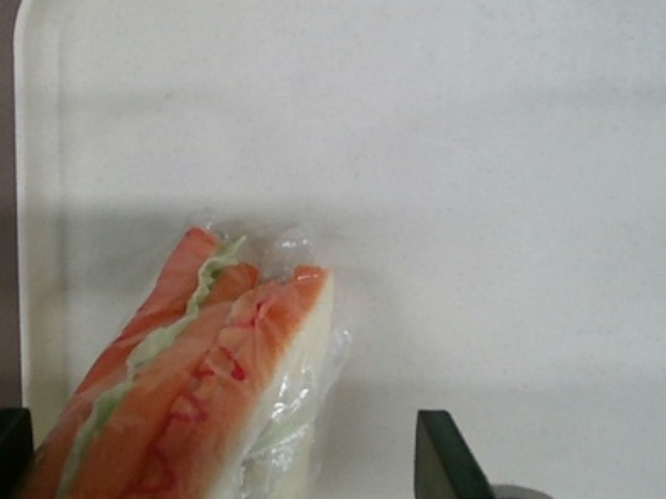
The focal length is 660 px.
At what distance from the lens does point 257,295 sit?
7.22 inches

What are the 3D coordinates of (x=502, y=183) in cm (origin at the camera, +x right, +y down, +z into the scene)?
(5.5, -2.2, 21.9)

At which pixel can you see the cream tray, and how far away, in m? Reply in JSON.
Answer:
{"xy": [494, 136], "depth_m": 0.217}

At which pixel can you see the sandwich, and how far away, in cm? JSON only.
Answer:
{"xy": [181, 432], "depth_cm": 14.0}

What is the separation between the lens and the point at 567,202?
0.221 metres

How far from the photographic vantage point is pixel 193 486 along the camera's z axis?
0.133m

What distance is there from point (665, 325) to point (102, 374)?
0.180m

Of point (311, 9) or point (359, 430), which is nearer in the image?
point (311, 9)

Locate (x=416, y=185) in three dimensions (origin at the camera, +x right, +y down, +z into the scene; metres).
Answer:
(0.027, -0.021, 0.219)

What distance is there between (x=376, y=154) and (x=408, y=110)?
1.8 cm

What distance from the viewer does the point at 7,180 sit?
0.219m

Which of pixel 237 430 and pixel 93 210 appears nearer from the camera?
pixel 237 430

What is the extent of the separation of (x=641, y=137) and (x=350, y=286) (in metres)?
0.105

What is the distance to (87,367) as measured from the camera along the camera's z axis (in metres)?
0.226

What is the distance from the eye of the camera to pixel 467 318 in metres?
0.226

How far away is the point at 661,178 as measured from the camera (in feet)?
0.721

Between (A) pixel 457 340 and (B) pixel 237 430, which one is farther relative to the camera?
(A) pixel 457 340

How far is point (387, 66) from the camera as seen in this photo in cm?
21.3

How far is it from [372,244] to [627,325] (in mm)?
89
